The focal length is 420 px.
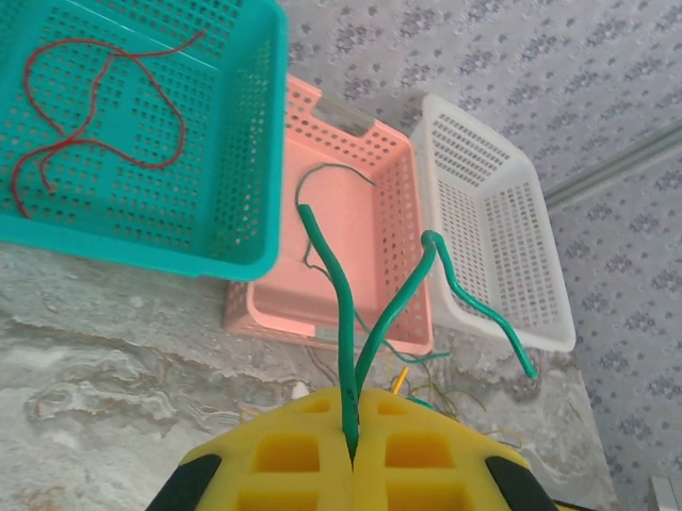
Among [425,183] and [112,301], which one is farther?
[425,183]

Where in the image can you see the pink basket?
(409, 266)

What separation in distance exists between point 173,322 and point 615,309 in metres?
0.790

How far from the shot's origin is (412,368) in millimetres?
523

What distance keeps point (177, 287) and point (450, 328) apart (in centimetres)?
37.3

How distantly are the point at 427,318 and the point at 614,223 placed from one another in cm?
59.7

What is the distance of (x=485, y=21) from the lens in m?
0.540

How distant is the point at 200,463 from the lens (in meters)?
0.062

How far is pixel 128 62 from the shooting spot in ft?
1.468

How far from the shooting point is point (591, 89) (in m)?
0.659

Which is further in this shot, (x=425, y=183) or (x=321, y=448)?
(x=425, y=183)

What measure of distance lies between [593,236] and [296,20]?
27.82 inches

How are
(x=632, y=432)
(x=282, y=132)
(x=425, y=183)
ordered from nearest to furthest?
1. (x=282, y=132)
2. (x=425, y=183)
3. (x=632, y=432)

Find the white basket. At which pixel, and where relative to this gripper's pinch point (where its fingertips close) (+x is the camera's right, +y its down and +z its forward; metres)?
(501, 213), offset (0.266, -0.109, 0.625)

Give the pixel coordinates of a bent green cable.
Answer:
(343,319)

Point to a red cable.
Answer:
(96, 101)

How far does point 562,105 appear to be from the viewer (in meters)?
0.687

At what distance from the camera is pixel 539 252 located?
646 millimetres

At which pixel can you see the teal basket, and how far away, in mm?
[250,138], 420 mm

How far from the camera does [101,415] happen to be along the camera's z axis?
1.049 ft

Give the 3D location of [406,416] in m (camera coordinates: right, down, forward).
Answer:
(0.011, 0.029, 0.076)

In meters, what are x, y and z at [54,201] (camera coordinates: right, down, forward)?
(-0.250, -0.047, 0.354)
